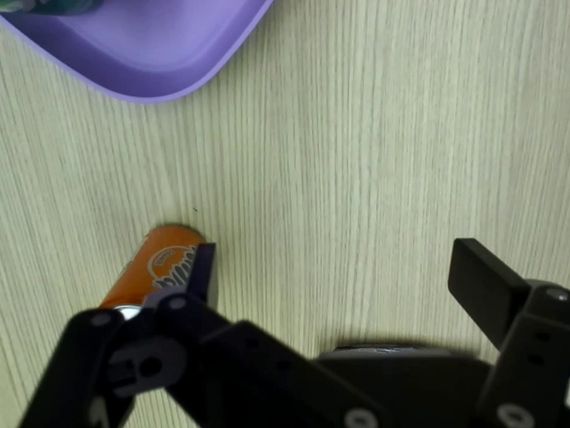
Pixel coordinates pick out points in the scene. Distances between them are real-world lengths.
The direct distance between point [48, 388] and point [227, 276] works out to 25.4 centimetres.
The camera sees point [270, 22] at a depth of 27.2 centimetres.
Point [227, 276] sits 33.6 centimetres from the camera.
In the real scene, point [238, 304] and point [333, 101] are separated by 17.1 centimetres, point to point.
